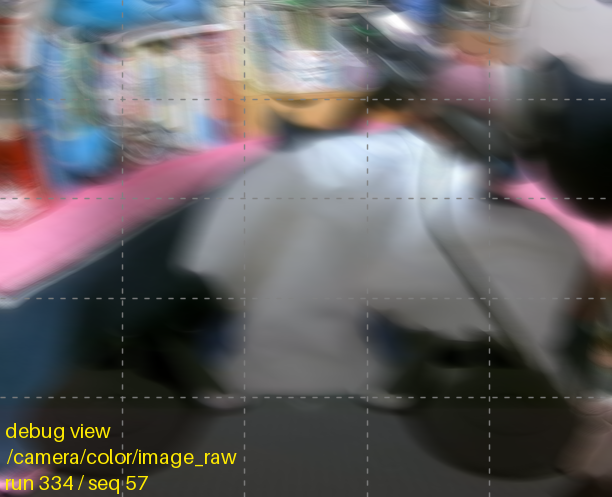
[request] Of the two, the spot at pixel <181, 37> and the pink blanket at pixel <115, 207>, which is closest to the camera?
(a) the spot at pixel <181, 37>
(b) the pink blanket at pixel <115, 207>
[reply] b
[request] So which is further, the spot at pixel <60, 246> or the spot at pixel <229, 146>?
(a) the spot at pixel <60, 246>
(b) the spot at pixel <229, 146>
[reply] b
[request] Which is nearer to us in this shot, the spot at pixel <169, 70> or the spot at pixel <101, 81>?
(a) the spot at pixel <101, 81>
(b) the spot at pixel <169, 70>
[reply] a
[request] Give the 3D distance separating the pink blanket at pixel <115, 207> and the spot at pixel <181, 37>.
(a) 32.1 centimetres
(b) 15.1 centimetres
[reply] a
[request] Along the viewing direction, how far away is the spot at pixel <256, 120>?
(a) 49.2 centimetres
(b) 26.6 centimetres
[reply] a
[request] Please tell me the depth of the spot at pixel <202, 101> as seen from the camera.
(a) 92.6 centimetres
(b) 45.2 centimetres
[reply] b
